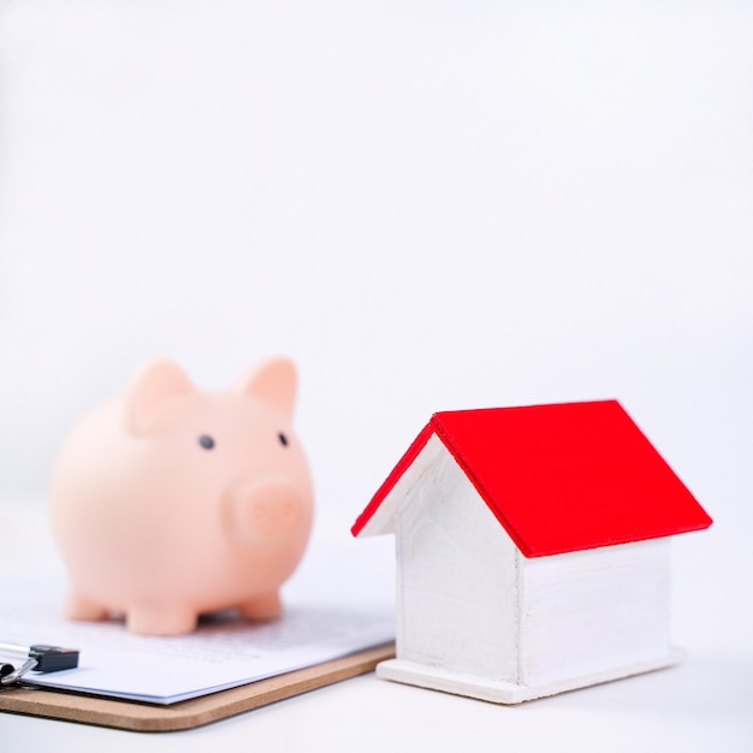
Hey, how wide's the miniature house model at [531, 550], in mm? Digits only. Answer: 89
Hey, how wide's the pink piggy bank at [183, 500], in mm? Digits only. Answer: 85
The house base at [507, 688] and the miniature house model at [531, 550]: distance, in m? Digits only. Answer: 0.041
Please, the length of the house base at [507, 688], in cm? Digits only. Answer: 8.6
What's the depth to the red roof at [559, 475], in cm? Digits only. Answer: 62.0
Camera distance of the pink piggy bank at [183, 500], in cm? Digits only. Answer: 67.8
